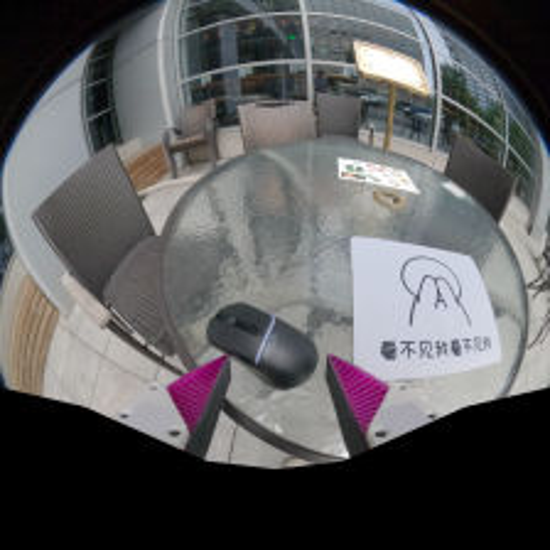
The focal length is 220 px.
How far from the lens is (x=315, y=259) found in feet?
0.960

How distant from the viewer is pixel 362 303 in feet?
0.788

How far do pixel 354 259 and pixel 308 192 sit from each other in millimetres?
199

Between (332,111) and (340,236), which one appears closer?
(340,236)

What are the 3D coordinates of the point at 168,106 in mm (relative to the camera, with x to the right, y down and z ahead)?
(-1425, -2223, 1874)

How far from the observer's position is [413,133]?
6.843 feet

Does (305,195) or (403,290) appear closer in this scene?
(403,290)

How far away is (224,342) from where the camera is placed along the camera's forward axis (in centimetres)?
20.0

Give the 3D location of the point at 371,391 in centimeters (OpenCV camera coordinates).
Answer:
(5.2, 6.3, 9.4)

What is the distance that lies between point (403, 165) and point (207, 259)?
0.663m

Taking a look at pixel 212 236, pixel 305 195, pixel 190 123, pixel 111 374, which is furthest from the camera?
pixel 190 123

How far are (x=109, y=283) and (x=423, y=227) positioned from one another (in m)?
1.130

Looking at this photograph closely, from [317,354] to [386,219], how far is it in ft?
0.923

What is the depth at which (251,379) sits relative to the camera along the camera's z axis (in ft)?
0.645

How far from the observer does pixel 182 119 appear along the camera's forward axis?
209.6 centimetres

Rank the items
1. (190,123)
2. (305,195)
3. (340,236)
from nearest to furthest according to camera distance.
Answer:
(340,236) → (305,195) → (190,123)

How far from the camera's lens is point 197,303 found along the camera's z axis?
0.845 feet

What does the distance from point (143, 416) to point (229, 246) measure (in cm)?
27.8

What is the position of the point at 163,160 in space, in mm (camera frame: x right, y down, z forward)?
(-1619, -1637, 2464)

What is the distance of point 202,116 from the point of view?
2.106 meters

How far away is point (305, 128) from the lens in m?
1.163

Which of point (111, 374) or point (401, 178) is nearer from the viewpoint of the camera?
point (401, 178)

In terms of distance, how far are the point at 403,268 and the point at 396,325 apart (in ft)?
0.313
